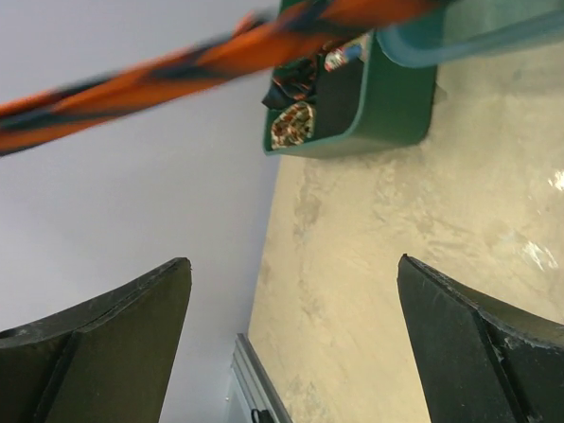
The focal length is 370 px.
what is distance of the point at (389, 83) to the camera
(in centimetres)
31.0cm
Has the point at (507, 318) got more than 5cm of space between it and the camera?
yes
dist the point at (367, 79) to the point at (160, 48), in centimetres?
41.2cm
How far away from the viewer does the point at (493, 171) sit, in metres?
0.276m
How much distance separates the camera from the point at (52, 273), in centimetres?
61.7cm
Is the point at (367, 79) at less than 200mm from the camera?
no
